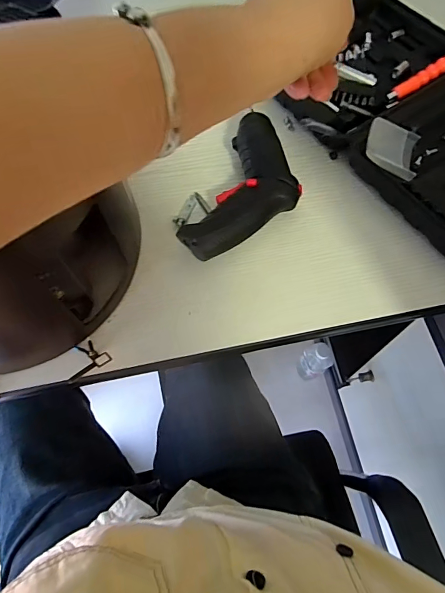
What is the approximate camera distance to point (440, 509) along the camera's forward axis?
0.576 meters

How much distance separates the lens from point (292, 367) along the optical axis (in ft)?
3.531

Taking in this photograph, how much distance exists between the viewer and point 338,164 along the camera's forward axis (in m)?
0.429

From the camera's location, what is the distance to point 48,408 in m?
0.608

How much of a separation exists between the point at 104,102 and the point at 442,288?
34.1 cm

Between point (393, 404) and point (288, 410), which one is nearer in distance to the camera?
point (393, 404)

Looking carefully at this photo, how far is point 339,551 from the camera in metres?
0.265

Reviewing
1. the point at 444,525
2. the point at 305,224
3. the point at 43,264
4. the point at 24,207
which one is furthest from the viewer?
the point at 444,525

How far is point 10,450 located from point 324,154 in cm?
57.2

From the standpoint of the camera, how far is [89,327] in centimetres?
35.4

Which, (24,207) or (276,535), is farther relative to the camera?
(276,535)

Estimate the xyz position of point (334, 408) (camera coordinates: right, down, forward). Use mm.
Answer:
(290, 291, 1042)

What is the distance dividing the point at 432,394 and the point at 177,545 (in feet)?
1.395

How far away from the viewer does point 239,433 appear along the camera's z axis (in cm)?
56.1

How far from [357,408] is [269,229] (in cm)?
61.6

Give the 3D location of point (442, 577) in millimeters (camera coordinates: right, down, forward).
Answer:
(213, 270, 390)

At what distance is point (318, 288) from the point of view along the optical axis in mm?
400

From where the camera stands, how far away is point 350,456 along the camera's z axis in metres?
0.992

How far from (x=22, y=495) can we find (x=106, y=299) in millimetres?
337

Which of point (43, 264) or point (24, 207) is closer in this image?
point (24, 207)

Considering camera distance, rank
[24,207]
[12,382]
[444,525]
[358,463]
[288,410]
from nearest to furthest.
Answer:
[24,207]
[12,382]
[444,525]
[358,463]
[288,410]

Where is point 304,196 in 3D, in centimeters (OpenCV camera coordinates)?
(8.6, -10.6, 42.0)

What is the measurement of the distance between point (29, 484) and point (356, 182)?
0.547 m
